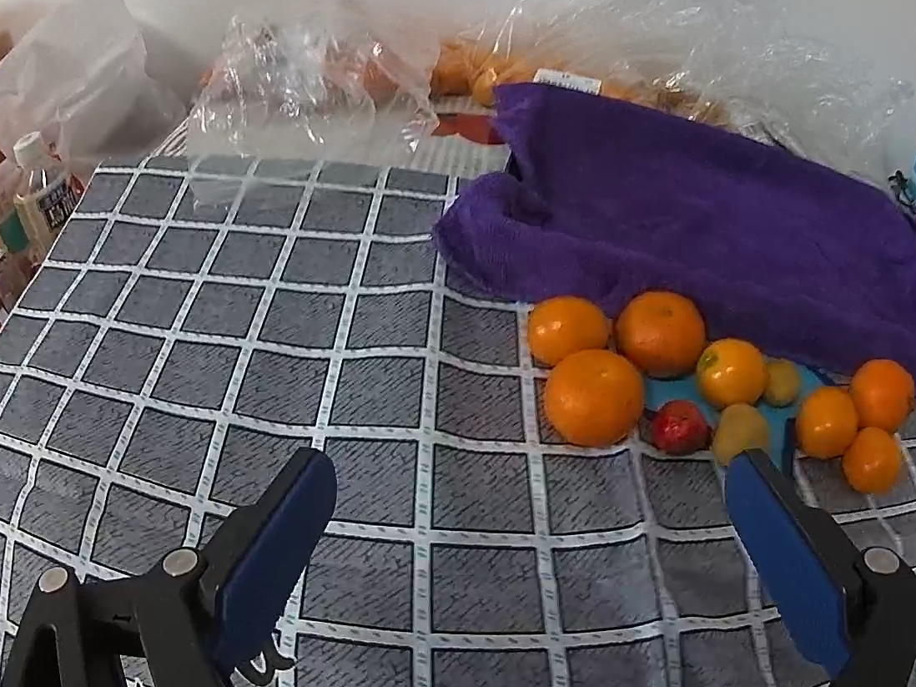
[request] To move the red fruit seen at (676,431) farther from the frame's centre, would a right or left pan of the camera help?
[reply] Left
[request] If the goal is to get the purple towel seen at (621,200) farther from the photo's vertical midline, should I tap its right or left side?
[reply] Left
